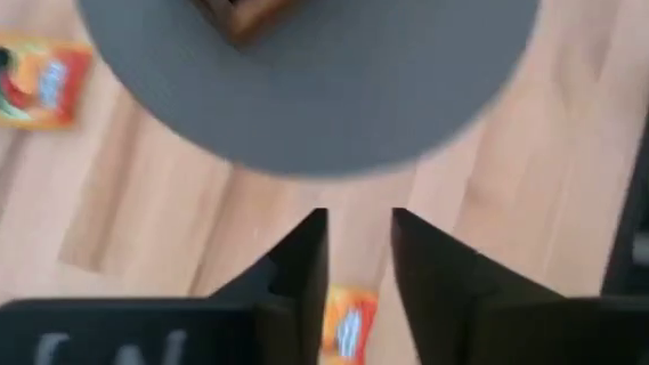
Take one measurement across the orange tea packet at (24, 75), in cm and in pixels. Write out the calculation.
Physical size ≈ 6.3 cm
Endpoints: (17, 127), (30, 38)
Size in the image = √((30 - 17)² + (127 - 38)²) = 90 px
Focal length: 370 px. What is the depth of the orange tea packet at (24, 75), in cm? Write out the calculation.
Distance from the camera = focal length · physical size / size in the image = 370 · 6.3 / 90 = 25.9 cm
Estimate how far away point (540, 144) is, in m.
0.316
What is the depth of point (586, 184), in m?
0.323
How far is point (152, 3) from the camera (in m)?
0.267
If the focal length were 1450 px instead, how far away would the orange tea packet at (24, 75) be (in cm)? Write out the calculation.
Distance from the camera = focal length · physical size / size in the image = 1450 · 6.3 / 90 = 101.5 cm
